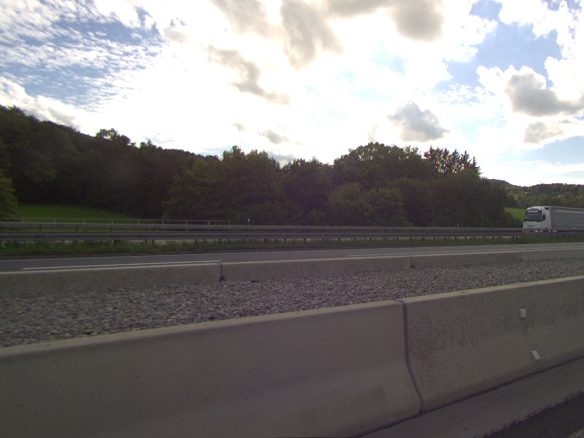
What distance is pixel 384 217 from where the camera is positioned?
49035 millimetres

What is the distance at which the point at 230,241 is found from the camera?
1999cm

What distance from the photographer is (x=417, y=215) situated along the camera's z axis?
219ft

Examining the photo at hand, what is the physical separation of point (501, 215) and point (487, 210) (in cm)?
233

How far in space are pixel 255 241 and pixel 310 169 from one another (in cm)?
2611

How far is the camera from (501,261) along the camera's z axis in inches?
294

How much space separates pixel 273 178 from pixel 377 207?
1528 cm

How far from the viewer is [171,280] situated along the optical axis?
4.57 meters

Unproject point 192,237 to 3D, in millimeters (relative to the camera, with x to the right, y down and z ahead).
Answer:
(-5238, 954, 19513)

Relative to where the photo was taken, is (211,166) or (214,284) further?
(211,166)

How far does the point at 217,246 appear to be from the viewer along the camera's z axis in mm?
19300

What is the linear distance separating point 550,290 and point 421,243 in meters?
23.1

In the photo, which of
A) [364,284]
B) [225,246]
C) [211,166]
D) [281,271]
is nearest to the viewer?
[364,284]

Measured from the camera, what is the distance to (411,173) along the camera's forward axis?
3030 inches

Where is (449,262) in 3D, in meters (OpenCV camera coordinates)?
(3.12, 0.83, 6.91)

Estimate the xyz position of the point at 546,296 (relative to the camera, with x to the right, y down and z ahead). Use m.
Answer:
(3.01, 0.89, 4.06)

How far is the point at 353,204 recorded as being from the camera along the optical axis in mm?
45702

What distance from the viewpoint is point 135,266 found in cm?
450

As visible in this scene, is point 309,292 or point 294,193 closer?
point 309,292

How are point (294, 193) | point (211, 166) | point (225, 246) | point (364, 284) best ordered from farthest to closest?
point (294, 193) > point (211, 166) > point (225, 246) > point (364, 284)

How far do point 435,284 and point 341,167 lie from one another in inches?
2648

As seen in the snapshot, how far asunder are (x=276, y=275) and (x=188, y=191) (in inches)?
1442

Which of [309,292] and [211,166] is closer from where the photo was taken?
[309,292]
